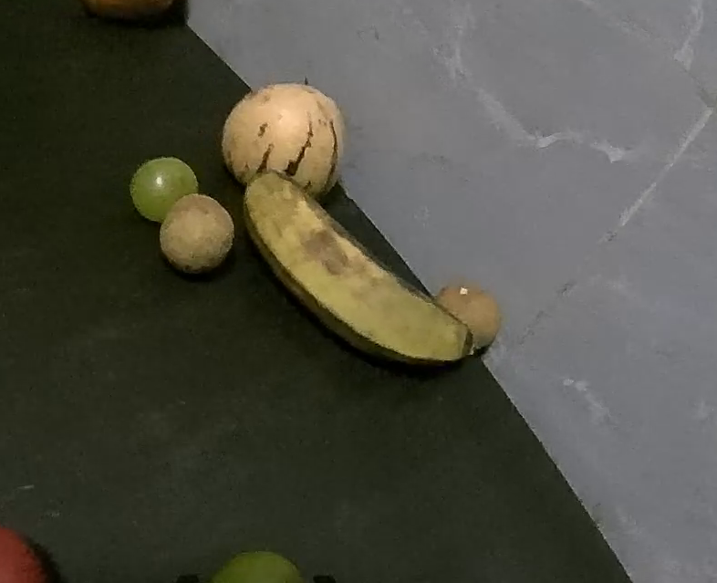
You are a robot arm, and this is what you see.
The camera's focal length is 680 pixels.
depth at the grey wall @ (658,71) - 20.9 cm
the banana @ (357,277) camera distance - 23.9 cm
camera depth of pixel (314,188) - 28.5 cm
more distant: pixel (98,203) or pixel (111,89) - pixel (111,89)
